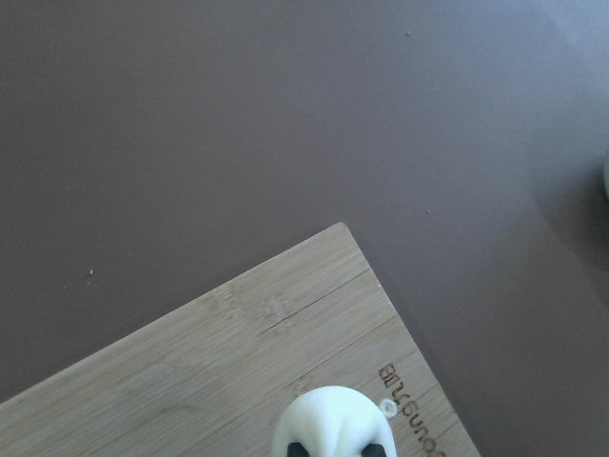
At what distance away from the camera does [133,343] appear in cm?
23.2

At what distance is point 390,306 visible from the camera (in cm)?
26.9

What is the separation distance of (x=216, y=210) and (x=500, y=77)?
0.252 metres

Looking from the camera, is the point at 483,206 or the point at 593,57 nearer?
the point at 483,206

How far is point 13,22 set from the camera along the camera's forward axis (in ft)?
0.917

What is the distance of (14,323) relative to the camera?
0.769 feet

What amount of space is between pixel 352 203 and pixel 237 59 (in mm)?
128

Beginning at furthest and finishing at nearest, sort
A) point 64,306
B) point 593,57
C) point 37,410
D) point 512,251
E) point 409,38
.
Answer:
point 593,57 → point 409,38 → point 512,251 → point 64,306 → point 37,410

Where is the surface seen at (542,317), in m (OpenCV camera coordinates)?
(0.164, 0.060, 0.305)

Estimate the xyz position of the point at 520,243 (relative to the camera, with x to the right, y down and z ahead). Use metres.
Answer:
(0.154, 0.009, 0.317)

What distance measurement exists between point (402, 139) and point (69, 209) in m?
0.223

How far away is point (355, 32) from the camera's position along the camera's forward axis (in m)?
0.336

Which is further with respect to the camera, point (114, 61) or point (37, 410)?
point (114, 61)

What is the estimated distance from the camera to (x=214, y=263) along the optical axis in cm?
26.6

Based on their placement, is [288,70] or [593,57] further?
[593,57]

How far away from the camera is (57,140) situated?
266 mm

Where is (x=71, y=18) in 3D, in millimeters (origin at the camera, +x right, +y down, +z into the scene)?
(-153, -139, 289)

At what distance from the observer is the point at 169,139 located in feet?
0.922

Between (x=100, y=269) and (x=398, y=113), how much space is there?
0.226 meters

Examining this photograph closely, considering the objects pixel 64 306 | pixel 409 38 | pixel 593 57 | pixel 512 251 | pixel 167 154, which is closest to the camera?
pixel 64 306

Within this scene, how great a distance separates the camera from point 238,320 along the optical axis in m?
0.247

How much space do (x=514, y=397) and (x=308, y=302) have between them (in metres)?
0.150

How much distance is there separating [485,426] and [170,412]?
189 mm
